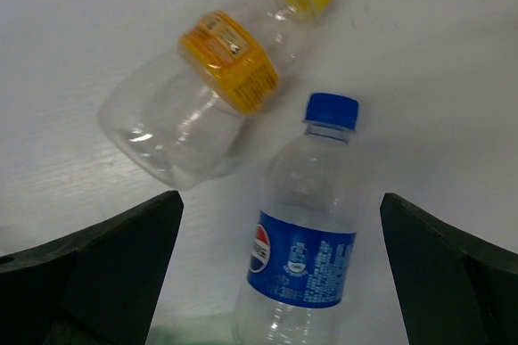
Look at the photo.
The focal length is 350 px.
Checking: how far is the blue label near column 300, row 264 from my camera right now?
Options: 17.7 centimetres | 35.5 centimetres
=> 17.7 centimetres
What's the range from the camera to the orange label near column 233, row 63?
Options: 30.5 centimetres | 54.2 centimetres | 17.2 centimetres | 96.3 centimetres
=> 17.2 centimetres
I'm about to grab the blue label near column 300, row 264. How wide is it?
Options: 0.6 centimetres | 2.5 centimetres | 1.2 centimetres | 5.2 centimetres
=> 5.2 centimetres
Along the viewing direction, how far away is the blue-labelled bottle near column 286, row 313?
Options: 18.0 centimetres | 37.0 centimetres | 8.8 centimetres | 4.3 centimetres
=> 18.0 centimetres
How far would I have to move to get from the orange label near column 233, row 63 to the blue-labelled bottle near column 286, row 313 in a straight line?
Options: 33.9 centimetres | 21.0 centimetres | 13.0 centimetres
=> 13.0 centimetres
